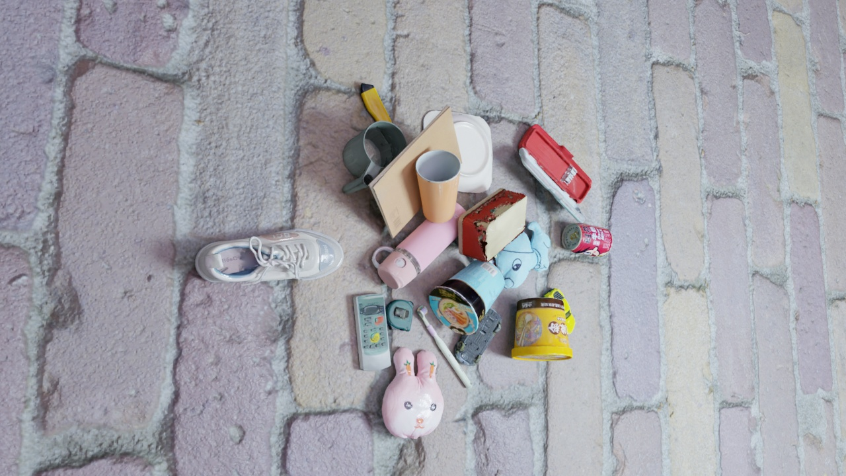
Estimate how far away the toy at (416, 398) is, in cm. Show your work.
Opposite edges: (407, 348), (407, 438)
Real size across the line of sight: about 16.3 cm
Size in the image = 438 - 348 = 90 px
Focal length: about 610 px
Depth = focal length * real size / size in the image = 610 * 16.3 / 90 = 110.5 cm
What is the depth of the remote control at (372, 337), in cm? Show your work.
Opposite edges: (368, 293), (376, 371)
Real size across the line of sight: about 13.8 cm
Size in the image = sqrt((376 - 368)^2 + (371 - 293)^2) = 78 px
Depth = focal length * real size / size in the image = 610 * 13.8 / 78 = 107.9 cm
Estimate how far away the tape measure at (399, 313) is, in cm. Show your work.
Opposite edges: (400, 299), (400, 330)
Real size across the line of sight: about 5.6 cm
Size in the image = 330 - 299 = 31 px
Depth = focal length * real size / size in the image = 610 * 5.6 / 31 = 110.2 cm
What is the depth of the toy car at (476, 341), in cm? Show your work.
Opposite edges: (495, 311), (459, 362)
Real size across the line of sight: about 12.2 cm
Size in the image = sqrt((495 - 459)^2 + (362 - 311)^2) = 62 px
Depth = focal length * real size / size in the image = 610 * 12.2 / 62 = 120.0 cm
